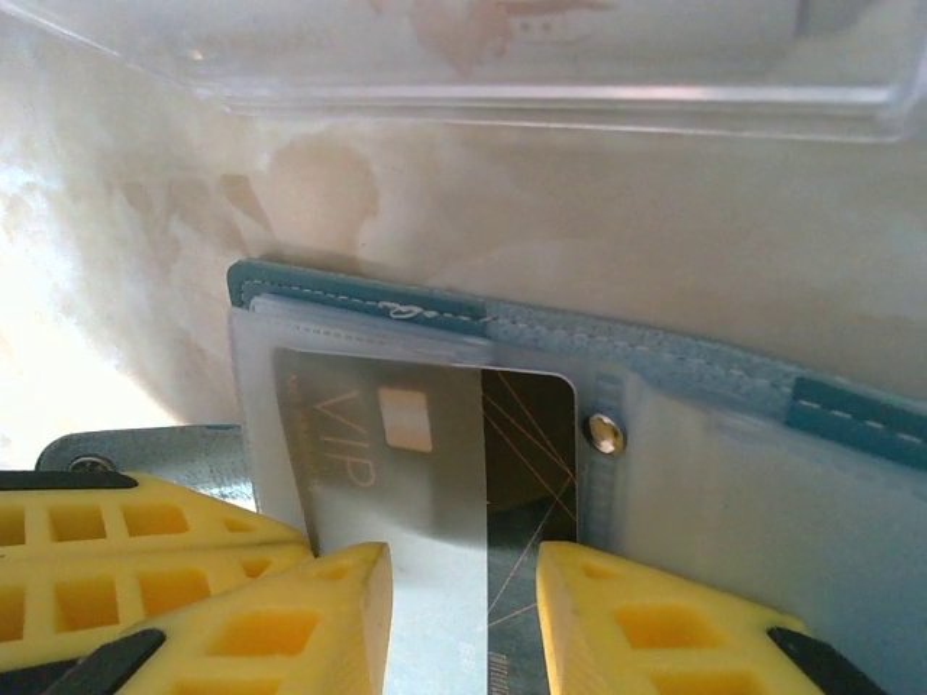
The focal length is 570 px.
**In which lateral direction, left or right, does the round metal snap sit relative to the gripper?**
right

**Sighting down the gripper, is the pale card @ (364, 436) within 50 millimetres of that line?**
yep

**Estimate the distance from the fingertips to the dark card @ (529, 451). [millimetres]**
24

**How far away from the viewer does the round metal snap sit, in millimetres?**
80

